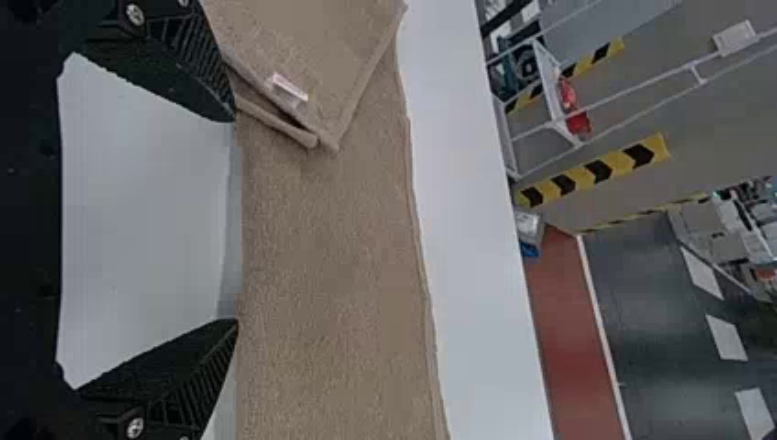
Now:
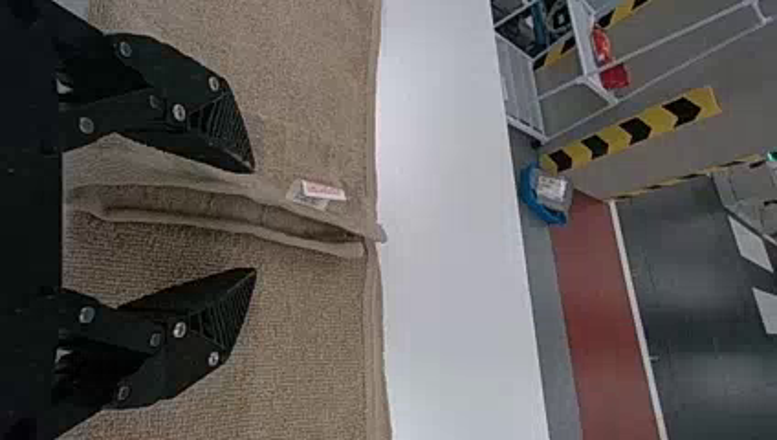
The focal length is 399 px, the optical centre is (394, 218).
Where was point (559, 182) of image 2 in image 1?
[532, 217]
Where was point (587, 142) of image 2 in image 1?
[556, 180]
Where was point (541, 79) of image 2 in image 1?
[512, 122]
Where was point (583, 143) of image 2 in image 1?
[553, 181]
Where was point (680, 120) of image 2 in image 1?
[637, 163]
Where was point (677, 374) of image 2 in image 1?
[643, 400]
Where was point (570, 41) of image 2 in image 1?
[538, 88]
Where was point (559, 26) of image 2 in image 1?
[527, 74]
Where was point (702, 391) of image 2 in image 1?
[667, 416]
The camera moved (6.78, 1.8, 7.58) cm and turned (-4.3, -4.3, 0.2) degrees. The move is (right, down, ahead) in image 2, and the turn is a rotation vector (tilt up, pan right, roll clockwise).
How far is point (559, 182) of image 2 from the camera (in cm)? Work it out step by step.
Match in image 1: (532, 217)
Lens distortion: small
Without the rotation = (532, 217) rotated by (4.3, 4.3, -0.2) degrees = (567, 186)
Shift in x = 567 - 559 = 8 px, too small to triangulate
Depth by eye ~ 196.1 cm
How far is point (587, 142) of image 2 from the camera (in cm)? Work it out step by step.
Match in image 1: (556, 180)
Lens distortion: small
Without the rotation = (556, 180) rotated by (4.3, 4.3, -0.2) degrees = (594, 147)
Shift in x = 594 - 587 = 7 px, too small to triangulate
Depth by eye ~ 199.1 cm
